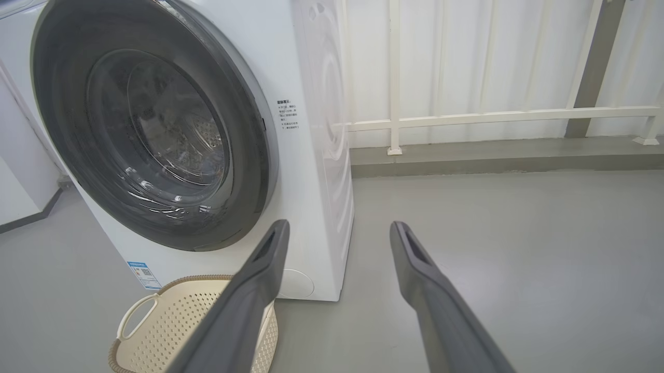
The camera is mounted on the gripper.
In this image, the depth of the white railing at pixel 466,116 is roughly 45.6 inches.
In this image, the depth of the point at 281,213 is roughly 19.7 inches.
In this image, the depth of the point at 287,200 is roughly 19.1 inches.
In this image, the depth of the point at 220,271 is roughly 24.2 inches.
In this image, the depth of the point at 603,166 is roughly 41.4 inches.
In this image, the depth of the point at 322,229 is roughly 19.9 inches.
